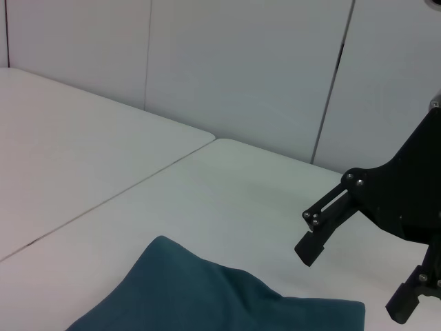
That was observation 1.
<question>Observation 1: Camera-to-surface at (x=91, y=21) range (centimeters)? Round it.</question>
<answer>90 cm</answer>
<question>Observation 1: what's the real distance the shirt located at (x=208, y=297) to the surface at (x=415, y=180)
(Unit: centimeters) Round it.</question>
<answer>22 cm</answer>
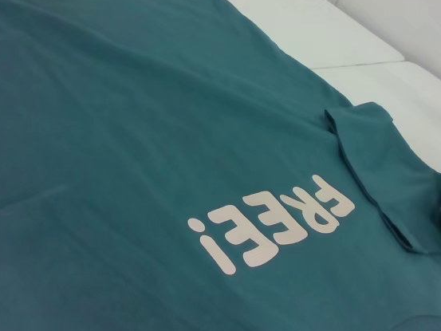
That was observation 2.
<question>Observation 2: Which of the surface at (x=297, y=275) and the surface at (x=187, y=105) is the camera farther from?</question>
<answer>The surface at (x=187, y=105)</answer>
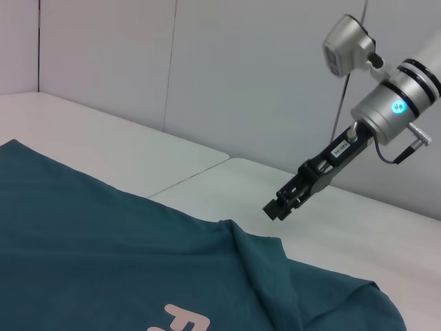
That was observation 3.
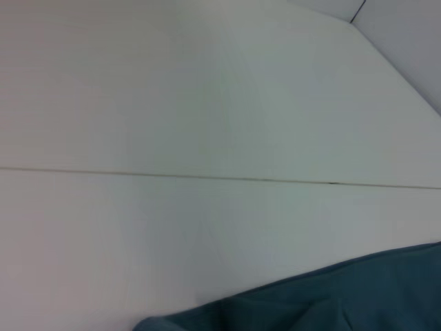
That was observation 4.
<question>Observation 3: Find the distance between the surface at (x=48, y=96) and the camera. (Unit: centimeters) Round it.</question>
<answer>108 cm</answer>
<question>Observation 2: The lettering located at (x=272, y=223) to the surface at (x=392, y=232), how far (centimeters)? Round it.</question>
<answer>12 cm</answer>
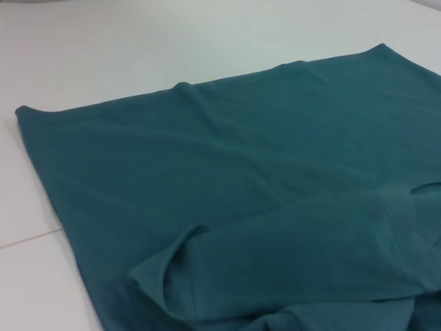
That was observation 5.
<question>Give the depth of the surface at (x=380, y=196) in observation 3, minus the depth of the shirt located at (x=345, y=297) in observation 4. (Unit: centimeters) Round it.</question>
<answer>40 cm</answer>
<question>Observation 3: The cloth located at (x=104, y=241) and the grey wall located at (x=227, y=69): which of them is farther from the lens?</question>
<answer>The grey wall</answer>
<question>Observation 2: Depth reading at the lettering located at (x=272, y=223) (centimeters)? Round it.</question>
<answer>37 cm</answer>
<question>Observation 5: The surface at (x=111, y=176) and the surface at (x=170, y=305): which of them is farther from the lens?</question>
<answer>The surface at (x=111, y=176)</answer>
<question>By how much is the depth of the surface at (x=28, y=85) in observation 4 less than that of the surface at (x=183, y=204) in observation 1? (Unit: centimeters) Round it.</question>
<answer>15 cm</answer>
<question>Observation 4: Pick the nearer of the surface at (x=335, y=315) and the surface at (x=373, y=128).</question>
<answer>The surface at (x=335, y=315)</answer>
